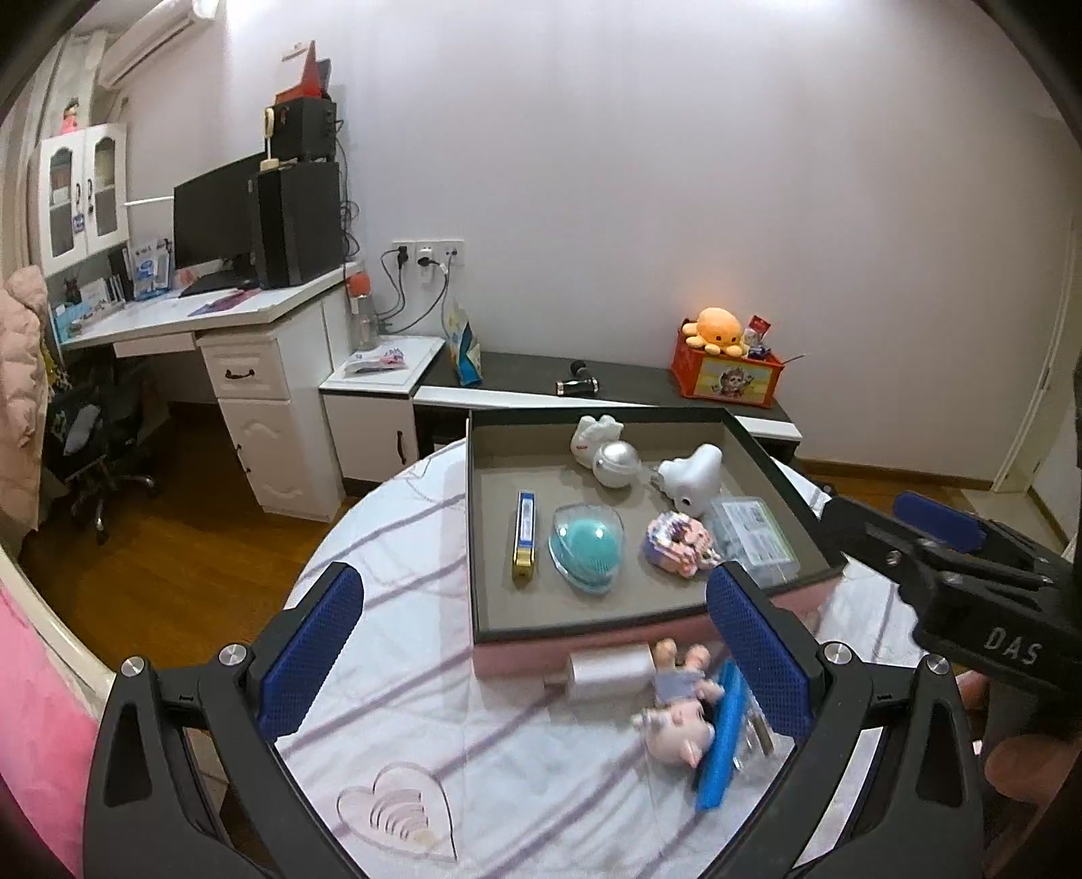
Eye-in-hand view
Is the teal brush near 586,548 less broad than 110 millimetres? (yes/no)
Yes

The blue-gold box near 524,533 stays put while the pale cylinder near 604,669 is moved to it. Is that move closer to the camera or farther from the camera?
Farther

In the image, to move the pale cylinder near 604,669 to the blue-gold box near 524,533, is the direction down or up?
Up

